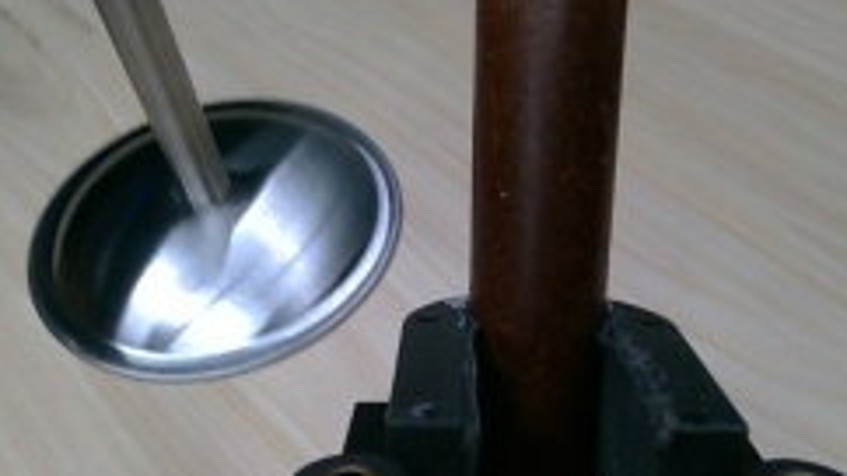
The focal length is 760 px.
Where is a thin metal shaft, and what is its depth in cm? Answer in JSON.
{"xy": [141, 54], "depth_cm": 23.9}
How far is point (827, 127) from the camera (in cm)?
33.1
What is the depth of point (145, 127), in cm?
34.4
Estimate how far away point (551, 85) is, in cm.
7.8
